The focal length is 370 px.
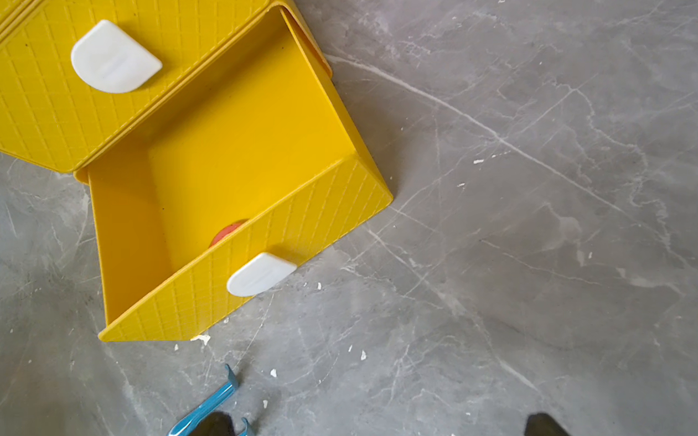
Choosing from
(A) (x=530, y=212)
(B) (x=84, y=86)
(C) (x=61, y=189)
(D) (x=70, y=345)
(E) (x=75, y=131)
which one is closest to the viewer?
(A) (x=530, y=212)

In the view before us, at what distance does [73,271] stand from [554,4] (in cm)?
44.8

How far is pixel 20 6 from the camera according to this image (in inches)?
7.61

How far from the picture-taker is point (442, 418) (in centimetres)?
19.6

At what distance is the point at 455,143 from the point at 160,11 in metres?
0.187

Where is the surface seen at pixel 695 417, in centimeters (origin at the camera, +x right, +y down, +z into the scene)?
(15.2, 8.2, 15.3)

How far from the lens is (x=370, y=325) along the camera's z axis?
0.228 meters

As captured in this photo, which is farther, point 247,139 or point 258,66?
point 258,66

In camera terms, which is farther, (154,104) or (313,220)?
(154,104)

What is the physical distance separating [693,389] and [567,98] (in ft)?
0.501

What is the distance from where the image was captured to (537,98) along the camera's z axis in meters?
0.225

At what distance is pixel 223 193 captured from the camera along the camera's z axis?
1.014 ft

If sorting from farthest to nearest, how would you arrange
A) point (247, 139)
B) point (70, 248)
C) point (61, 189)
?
point (61, 189) → point (70, 248) → point (247, 139)

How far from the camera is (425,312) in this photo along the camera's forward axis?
0.707ft

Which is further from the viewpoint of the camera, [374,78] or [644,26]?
[374,78]

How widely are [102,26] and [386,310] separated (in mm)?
212

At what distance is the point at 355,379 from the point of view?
0.222m

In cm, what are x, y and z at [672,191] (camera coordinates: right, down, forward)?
(16.6, -1.3, 18.0)

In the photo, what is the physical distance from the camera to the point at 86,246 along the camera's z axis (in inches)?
14.51

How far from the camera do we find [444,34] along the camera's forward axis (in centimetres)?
26.8

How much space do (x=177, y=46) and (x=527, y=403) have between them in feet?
0.888

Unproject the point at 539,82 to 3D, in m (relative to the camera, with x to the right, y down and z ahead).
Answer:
(0.120, -0.079, 0.227)

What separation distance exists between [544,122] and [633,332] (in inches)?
4.61
